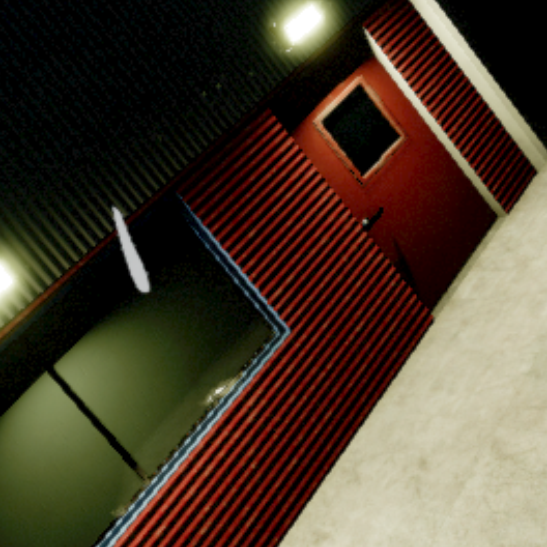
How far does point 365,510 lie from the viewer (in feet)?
16.0

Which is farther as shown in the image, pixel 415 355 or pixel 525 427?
pixel 415 355

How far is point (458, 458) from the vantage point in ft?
15.3

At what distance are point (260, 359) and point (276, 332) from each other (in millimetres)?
277

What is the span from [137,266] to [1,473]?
14.1ft

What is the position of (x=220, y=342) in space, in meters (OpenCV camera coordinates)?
(-0.44, 0.50, 5.41)

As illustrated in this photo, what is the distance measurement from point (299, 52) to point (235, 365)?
2.82m

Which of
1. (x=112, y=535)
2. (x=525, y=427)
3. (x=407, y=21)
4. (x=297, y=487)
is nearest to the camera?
(x=525, y=427)

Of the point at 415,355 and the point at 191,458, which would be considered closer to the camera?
the point at 191,458

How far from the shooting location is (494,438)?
460 centimetres

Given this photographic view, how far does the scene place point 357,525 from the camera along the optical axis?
15.8 feet

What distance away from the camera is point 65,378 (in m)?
4.79

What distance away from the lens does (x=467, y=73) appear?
6.91 meters

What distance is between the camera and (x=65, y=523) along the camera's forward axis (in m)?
4.74

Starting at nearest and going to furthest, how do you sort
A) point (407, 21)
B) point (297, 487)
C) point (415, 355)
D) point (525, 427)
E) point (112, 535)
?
point (525, 427)
point (112, 535)
point (297, 487)
point (415, 355)
point (407, 21)

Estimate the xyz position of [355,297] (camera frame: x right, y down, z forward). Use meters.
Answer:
(0.69, 0.15, 5.95)

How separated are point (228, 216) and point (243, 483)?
2.00 meters

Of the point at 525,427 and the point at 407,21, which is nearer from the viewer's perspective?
the point at 525,427

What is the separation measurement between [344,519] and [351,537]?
0.18 meters

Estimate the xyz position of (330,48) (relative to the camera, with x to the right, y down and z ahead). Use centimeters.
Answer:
(54, -215, 607)

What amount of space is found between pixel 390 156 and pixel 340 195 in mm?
741

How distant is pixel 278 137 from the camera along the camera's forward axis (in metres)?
5.69

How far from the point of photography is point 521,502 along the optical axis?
409cm
